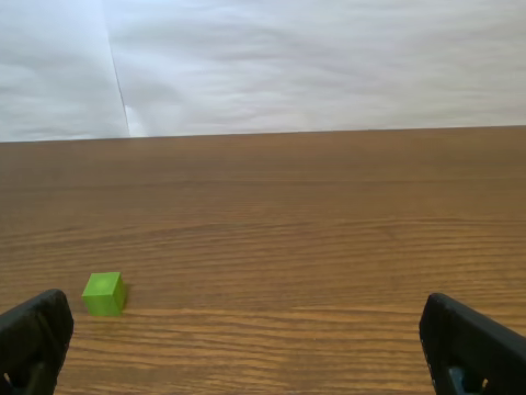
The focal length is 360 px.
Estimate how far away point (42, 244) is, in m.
0.407
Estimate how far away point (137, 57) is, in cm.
57.4
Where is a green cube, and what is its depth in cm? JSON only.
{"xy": [105, 290], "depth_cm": 30.9}
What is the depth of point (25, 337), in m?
0.079
